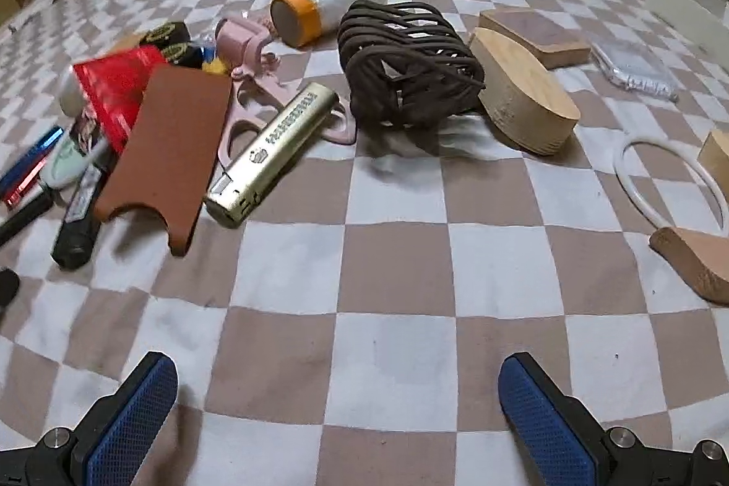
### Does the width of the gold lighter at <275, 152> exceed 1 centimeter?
Yes

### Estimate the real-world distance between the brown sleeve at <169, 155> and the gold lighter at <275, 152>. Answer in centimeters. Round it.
5

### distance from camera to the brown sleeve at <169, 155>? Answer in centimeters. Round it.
16

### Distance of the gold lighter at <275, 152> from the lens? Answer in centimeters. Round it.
16

